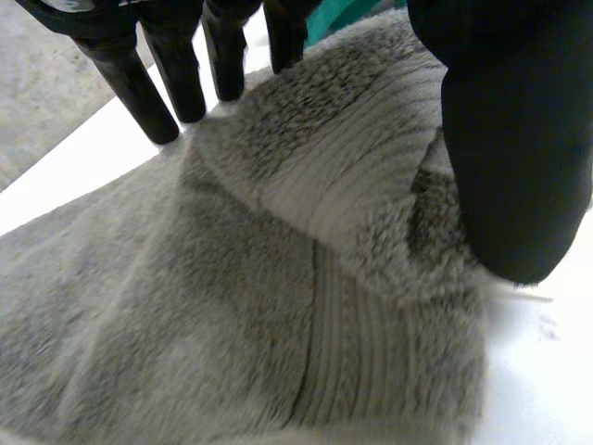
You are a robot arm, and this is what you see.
At what distance from the camera does the point at (55, 153) appear in mm? Digits only.
=> 547
At what distance from the camera does the point at (258, 34) appear in mm? Digits only.
=> 481
At what distance from the camera does the point at (62, 81) appear in mm? Digits only.
=> 571
At what distance from the camera does the point at (28, 106) appear in mm? Digits only.
=> 541
